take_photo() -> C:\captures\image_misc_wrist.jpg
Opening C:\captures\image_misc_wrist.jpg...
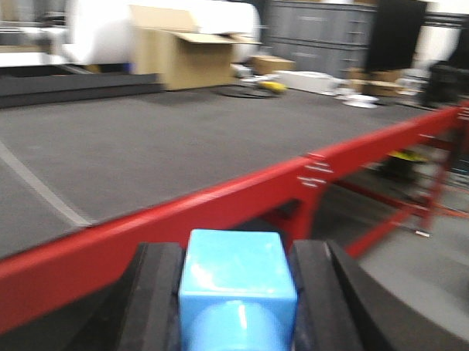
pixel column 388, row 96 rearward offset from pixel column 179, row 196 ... 118 centimetres
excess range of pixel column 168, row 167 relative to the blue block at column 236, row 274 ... 82 centimetres
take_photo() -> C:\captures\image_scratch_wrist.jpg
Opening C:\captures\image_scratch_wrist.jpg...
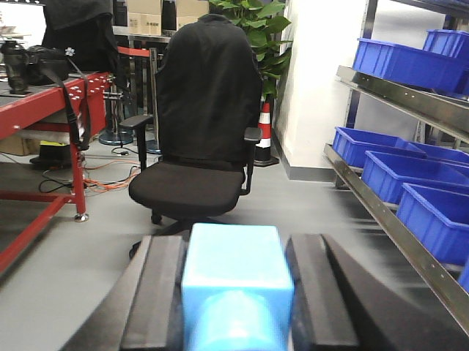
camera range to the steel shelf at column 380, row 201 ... 175 centimetres
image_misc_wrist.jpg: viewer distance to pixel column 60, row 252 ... 60 centimetres
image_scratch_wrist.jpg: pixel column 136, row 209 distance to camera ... 221 centimetres
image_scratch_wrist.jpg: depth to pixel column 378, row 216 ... 172 centimetres
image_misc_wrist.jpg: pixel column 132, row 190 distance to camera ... 79 centimetres
